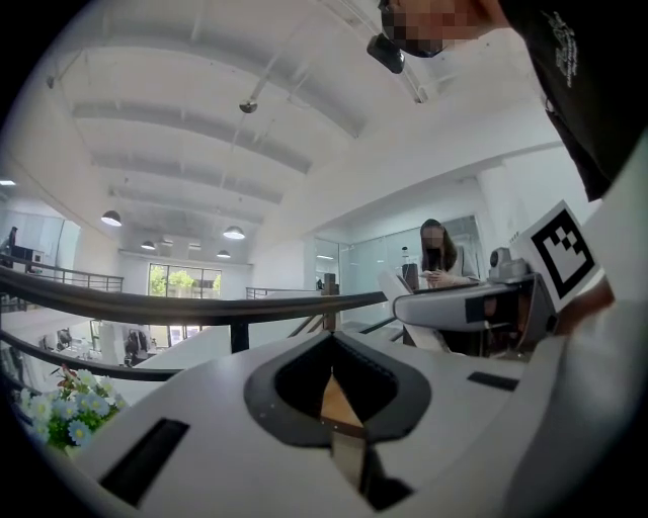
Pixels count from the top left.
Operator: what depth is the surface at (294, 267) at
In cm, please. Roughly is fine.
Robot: 367 cm.
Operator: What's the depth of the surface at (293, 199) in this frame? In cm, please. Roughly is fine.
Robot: 358 cm.
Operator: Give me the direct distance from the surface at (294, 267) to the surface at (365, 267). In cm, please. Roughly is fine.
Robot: 192 cm.
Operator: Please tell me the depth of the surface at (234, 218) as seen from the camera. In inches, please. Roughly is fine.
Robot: 171 in.
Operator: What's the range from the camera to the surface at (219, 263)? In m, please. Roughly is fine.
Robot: 4.96 m.
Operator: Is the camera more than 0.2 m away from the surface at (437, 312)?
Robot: No.
